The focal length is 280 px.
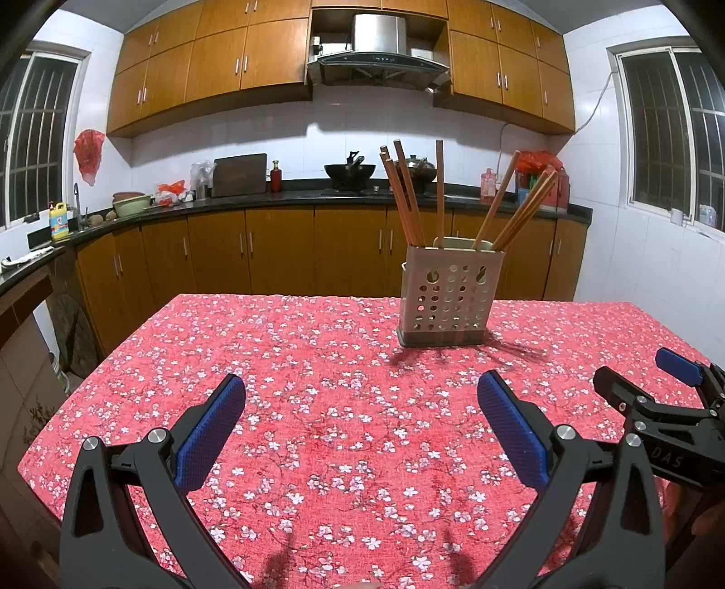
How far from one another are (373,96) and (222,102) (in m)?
1.069

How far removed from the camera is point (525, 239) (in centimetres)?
154.8

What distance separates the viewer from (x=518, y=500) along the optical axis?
158 mm

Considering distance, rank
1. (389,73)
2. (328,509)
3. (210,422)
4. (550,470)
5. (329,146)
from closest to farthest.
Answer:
(550,470)
(210,422)
(328,509)
(389,73)
(329,146)

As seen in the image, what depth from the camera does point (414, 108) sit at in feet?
5.583

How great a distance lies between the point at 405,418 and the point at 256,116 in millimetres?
2139

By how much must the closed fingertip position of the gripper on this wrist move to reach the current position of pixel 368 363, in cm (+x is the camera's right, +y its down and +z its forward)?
(0.8, 5.3, 21.8)

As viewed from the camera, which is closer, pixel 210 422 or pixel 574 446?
pixel 574 446

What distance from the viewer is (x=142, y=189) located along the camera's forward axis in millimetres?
1702

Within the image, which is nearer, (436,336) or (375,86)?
(436,336)

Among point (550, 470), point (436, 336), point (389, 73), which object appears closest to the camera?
point (550, 470)

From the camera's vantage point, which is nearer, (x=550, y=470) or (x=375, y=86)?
(x=550, y=470)

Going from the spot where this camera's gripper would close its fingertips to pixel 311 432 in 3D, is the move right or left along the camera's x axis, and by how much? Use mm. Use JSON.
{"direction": "left", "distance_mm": 48}

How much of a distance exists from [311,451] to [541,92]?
2.395 m

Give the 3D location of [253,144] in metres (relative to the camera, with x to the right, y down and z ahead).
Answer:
(-0.782, -1.086, 1.716)

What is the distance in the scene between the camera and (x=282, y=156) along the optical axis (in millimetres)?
1770

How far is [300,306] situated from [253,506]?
1.200ft

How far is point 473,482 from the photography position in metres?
0.184

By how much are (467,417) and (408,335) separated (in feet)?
0.495

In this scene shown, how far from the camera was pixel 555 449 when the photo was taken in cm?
5.9

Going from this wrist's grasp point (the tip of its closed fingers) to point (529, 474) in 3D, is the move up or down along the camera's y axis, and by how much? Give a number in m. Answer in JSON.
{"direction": "down", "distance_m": 0.019}

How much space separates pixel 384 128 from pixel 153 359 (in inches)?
78.01

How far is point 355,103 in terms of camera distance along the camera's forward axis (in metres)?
1.666

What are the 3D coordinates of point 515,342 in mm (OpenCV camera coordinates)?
(245, 76, 394)

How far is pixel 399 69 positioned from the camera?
1.300 meters

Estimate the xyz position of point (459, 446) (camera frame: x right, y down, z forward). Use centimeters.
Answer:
(9.2, 14.3, 22.4)

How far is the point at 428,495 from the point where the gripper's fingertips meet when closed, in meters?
0.145
